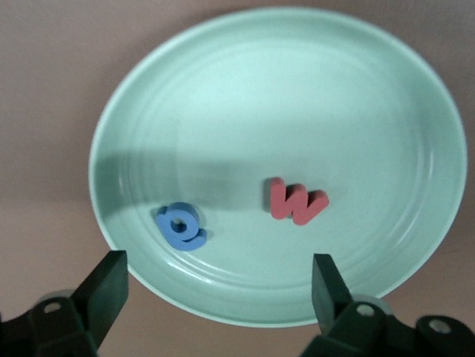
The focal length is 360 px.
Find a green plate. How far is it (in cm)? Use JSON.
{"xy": [308, 97], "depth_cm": 19.0}
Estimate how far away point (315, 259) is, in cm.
14.6
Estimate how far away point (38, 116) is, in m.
0.20
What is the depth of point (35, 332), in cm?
9.6
